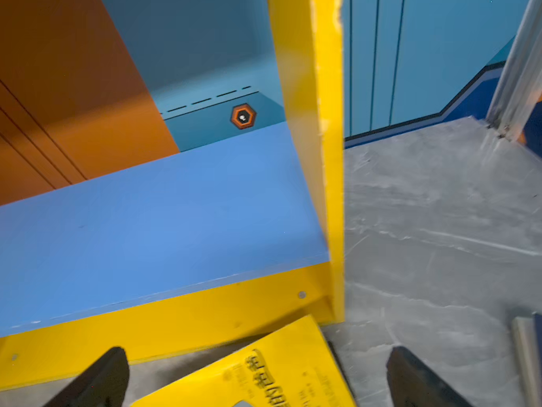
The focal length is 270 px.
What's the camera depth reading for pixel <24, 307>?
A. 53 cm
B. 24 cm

B. 24 cm

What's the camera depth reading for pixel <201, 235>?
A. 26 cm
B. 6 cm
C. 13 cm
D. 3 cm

A. 26 cm

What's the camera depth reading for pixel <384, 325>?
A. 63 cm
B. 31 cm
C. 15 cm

B. 31 cm

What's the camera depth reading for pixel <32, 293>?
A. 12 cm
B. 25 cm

B. 25 cm

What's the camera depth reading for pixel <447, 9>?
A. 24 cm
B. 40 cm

B. 40 cm

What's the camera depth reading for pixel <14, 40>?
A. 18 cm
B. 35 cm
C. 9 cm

B. 35 cm

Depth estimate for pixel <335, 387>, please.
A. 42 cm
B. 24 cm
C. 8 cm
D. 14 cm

B. 24 cm

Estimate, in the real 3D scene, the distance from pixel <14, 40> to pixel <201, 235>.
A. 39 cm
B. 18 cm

A. 39 cm

